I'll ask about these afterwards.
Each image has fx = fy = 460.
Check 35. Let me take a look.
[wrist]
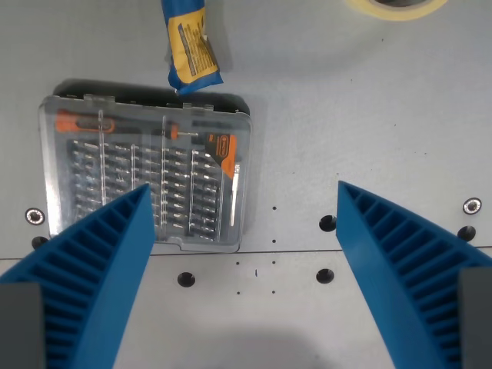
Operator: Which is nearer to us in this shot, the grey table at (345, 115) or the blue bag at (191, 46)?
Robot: the blue bag
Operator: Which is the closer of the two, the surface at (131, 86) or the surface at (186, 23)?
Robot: the surface at (186, 23)
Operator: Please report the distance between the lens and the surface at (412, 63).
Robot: roughly 0.384m
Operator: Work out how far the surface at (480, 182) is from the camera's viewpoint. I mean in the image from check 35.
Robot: roughly 0.430m
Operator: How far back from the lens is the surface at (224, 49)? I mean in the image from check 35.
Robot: roughly 0.377m
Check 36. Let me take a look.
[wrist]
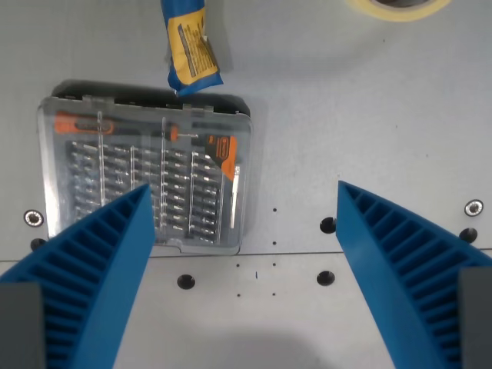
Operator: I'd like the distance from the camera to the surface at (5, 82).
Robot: roughly 0.382m
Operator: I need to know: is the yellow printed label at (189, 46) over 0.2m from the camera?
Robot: yes
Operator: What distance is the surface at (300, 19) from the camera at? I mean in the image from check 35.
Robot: roughly 0.368m
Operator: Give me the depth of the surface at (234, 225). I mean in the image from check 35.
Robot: roughly 0.419m
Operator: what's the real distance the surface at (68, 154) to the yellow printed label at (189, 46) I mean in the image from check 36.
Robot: roughly 0.137m
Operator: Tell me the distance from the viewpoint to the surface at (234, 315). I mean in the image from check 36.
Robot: roughly 0.482m
